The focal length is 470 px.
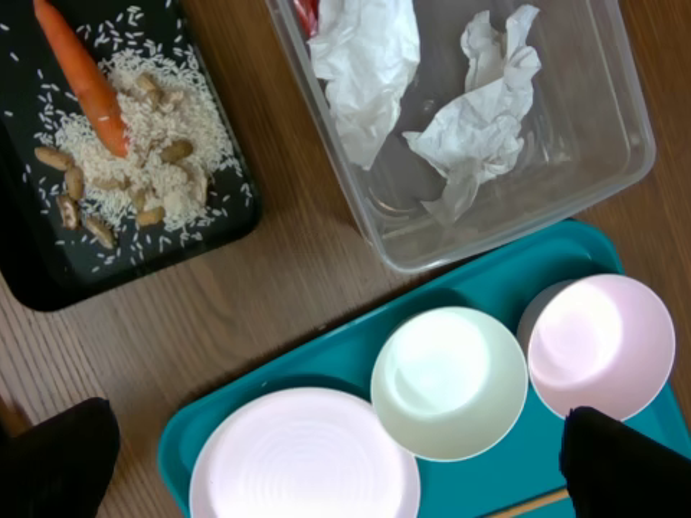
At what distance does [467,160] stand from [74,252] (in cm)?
30.8

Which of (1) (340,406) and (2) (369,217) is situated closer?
(2) (369,217)

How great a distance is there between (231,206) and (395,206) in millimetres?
130

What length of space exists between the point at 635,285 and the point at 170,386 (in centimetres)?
37.4

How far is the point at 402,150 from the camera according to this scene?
371mm

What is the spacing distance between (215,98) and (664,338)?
0.393 m

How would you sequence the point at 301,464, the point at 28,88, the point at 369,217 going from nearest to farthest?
the point at 369,217, the point at 28,88, the point at 301,464

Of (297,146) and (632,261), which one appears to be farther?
(632,261)

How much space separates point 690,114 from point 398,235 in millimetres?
274

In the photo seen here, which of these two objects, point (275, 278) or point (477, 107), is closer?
point (477, 107)

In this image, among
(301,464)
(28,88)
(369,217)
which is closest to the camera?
(369,217)

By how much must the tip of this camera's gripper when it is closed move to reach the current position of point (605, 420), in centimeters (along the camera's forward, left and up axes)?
(-1.1, -4.9, 0.5)

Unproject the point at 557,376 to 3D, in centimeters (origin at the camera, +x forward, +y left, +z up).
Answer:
(40.1, -18.2, -10.1)

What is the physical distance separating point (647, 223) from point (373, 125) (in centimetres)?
26.4

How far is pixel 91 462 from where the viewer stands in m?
0.085

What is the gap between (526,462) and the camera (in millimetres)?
417

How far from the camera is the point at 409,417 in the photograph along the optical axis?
0.375m

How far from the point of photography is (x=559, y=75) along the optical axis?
1.126 ft

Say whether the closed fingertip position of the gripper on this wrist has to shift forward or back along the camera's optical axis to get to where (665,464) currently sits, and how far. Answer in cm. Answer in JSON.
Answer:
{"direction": "back", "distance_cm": 2.6}

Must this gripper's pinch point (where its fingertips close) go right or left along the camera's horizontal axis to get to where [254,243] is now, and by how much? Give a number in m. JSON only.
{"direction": "left", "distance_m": 0.071}

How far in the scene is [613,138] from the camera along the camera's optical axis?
0.310 m

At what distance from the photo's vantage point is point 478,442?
0.360 m

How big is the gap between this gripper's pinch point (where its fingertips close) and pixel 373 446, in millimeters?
325

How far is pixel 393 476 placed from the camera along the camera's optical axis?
39.9cm

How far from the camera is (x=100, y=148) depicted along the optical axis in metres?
0.338

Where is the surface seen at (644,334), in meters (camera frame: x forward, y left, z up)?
(0.378, -0.242, -0.061)

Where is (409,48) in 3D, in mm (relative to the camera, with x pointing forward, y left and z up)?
(322, -44, 145)
